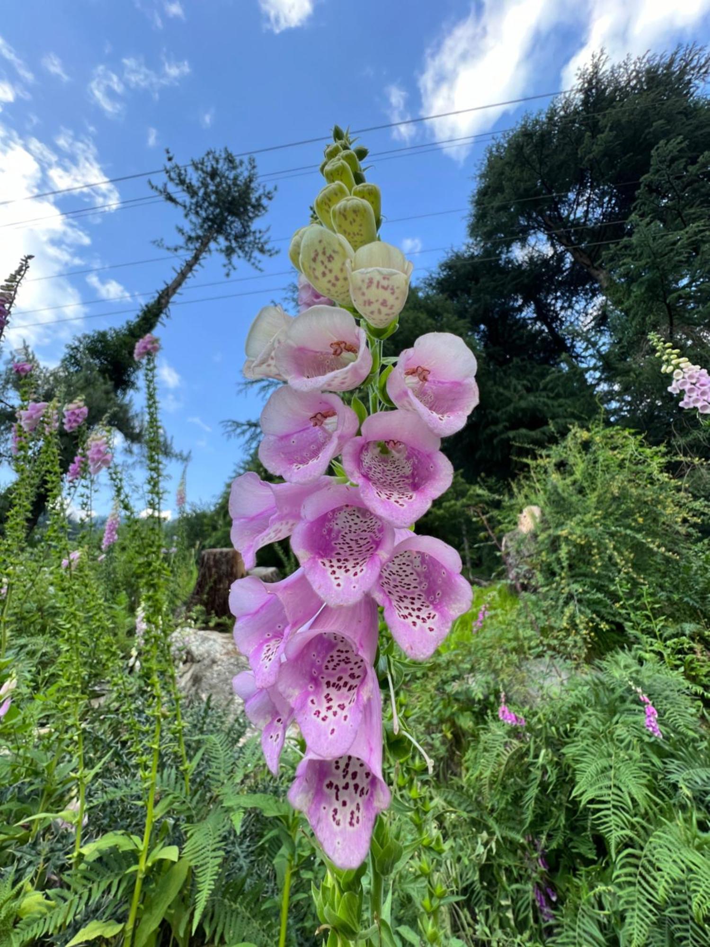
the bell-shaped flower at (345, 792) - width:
0.03 meters
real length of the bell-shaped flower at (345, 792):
0.05 meters
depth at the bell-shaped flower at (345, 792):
0.16 meters
